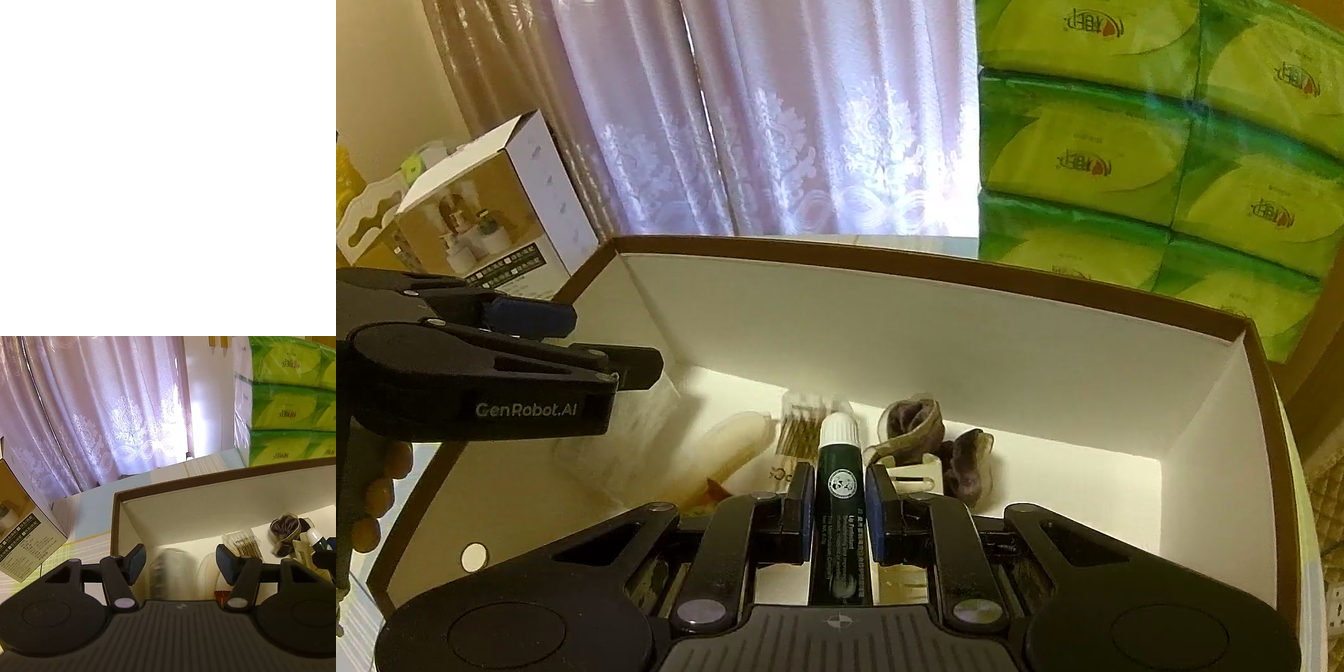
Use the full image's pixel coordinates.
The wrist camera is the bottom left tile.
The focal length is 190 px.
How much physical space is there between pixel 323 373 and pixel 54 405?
1.169 metres

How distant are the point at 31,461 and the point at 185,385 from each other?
1078 millimetres

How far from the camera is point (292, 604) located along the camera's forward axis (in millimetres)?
50

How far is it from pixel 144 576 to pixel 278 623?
0.676 ft

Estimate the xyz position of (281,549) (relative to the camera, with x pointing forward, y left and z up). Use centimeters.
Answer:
(20.4, -13.9, -5.8)

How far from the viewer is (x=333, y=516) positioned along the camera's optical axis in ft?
0.787

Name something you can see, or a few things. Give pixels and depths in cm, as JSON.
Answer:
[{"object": "white-lined box", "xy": [234, 501], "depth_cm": 21.0}]

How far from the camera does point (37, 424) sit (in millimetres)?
854

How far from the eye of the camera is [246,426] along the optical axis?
0.288 m

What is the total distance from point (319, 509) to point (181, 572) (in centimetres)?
25.3

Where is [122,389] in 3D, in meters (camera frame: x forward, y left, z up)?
(0.930, 0.265, 0.639)

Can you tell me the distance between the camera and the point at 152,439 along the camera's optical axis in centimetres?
121.0

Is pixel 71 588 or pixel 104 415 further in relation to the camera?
pixel 104 415

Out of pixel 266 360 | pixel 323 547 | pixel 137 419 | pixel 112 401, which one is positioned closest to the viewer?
pixel 323 547

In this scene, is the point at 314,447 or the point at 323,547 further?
the point at 314,447

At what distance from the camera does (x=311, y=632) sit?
35mm

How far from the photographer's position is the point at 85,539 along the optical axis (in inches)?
11.65

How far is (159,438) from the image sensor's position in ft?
3.979
